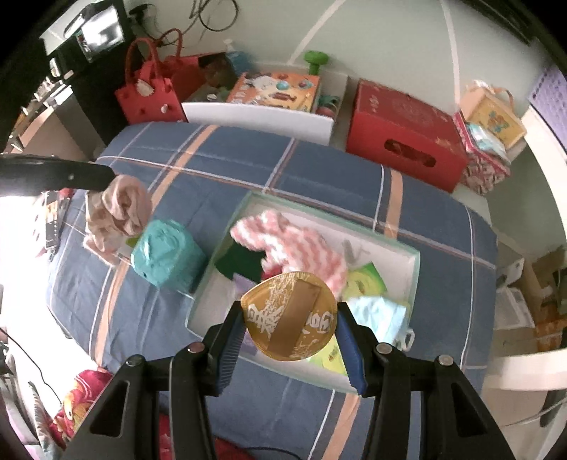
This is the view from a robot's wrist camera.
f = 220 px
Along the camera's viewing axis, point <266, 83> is 47.5 cm out.
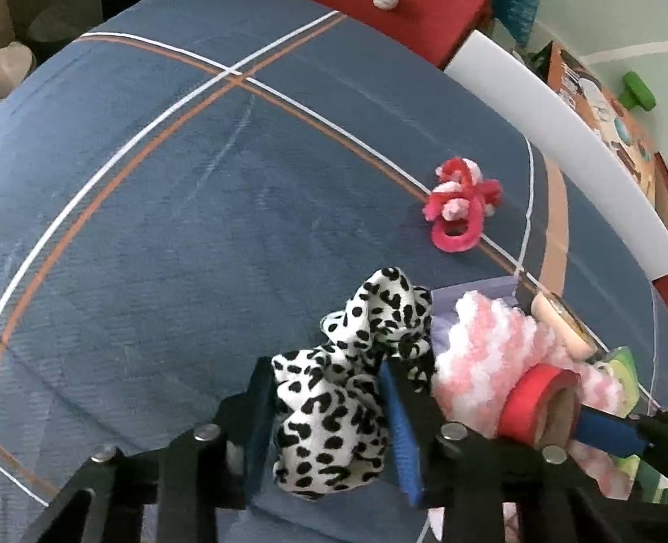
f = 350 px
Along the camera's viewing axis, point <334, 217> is 15.5 cm out.
